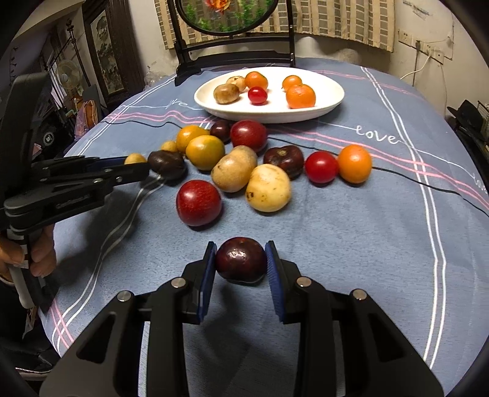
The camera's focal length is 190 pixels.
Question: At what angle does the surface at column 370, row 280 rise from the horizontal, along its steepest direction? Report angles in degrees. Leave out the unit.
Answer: 0

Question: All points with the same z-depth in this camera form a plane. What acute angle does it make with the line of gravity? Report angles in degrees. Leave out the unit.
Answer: 51

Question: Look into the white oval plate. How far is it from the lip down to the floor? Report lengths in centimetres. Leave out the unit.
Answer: 3

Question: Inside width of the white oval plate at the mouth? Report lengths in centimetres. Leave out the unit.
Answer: 24

